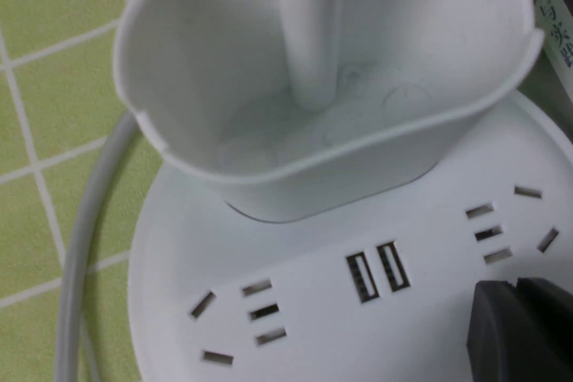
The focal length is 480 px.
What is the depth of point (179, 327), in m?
0.122
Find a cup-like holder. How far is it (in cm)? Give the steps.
Location: (307, 180)
Edges: (131, 111), (487, 111)
Size in the image = 487 - 131 = 356 px
Real size: about 5.7 cm
Distance = focal length * real size / size in the image = 480 * 5.7 / 356 = 7.7 cm
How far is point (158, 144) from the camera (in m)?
0.076
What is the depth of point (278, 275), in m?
0.124
